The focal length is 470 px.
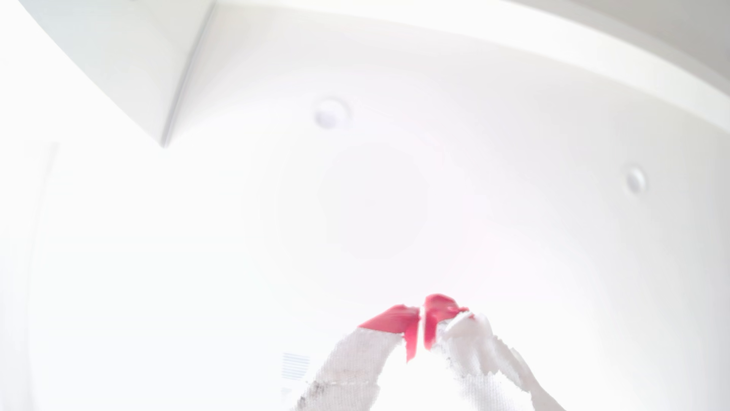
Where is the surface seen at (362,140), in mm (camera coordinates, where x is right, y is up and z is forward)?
(-25, 91, 564)

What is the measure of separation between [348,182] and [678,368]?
56.8 cm

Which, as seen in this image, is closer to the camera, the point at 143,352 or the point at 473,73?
the point at 143,352

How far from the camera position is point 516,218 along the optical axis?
1.848ft

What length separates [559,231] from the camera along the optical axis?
56.6 cm

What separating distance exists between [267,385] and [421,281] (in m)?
0.216

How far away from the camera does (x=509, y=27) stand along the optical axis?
1.924ft

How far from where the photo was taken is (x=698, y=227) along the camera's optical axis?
1.948 ft

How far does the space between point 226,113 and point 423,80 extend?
0.258 metres

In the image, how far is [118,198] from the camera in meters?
0.520

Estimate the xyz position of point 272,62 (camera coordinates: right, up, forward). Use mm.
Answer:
(-146, 202, 578)

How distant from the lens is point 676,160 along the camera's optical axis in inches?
24.14

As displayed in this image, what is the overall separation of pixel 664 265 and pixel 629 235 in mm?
84

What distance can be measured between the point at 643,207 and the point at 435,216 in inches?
12.61

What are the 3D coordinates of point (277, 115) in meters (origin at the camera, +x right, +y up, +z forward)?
(-0.131, 0.125, 0.562)

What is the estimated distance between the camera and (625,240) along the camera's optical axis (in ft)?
1.881

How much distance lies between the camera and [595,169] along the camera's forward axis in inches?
23.24

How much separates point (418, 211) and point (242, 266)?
0.216 meters

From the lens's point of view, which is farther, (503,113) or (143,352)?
(503,113)

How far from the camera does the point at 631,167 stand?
0.599 metres
